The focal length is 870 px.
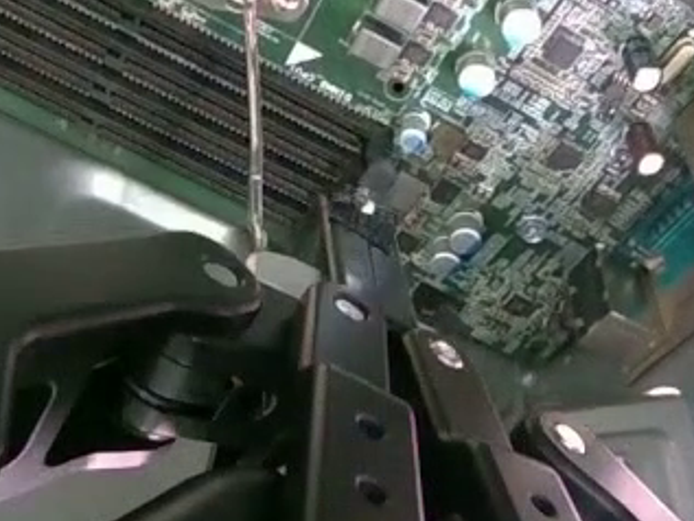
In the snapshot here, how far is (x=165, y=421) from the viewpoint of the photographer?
110 mm

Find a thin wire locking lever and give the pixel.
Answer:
[255,103]

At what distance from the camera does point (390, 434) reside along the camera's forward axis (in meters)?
0.10

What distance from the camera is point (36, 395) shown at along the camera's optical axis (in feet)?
0.31

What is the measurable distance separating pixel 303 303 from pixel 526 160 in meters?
0.11

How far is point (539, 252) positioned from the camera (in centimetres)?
23.0

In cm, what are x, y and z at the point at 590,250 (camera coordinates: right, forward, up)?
(6.2, 22.9, 0.2)

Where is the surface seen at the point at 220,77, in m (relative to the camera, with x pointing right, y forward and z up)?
(-0.030, 0.204, 0.043)

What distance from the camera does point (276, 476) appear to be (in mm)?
91

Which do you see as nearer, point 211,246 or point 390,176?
point 211,246

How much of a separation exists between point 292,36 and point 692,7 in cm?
8.5

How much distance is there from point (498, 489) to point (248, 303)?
0.04 meters

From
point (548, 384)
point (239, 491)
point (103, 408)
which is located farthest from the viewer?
point (548, 384)

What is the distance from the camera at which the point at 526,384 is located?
252 mm

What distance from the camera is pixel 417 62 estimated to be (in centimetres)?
19.9

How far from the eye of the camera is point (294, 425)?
0.313 feet

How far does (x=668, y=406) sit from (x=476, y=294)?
63mm

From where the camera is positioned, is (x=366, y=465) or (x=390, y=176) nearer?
(x=366, y=465)
